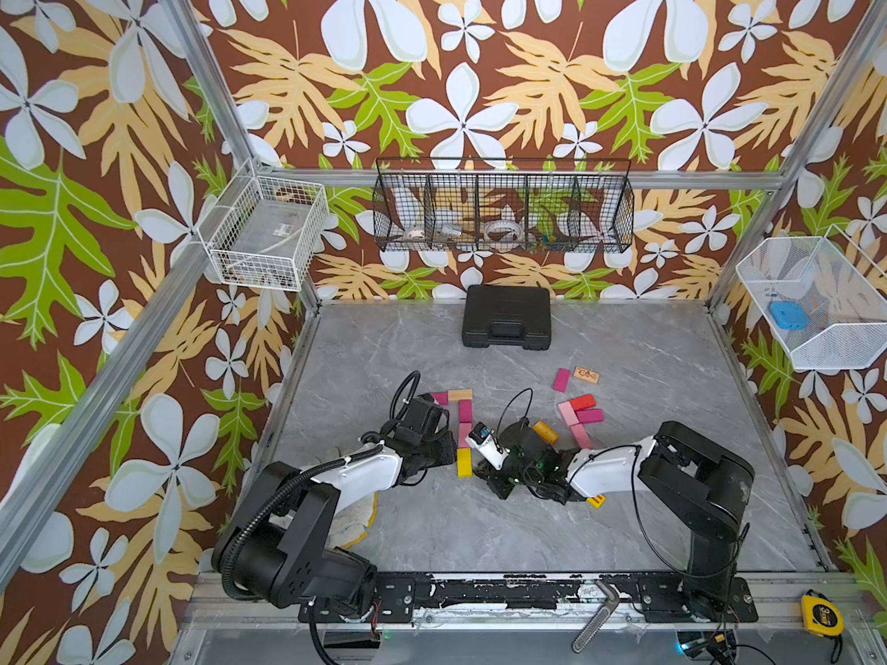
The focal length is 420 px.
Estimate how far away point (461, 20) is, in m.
0.73
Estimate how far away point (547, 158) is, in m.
0.93
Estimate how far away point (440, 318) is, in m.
1.20
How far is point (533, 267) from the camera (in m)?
1.18
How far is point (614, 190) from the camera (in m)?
0.95
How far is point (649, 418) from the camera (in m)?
1.00
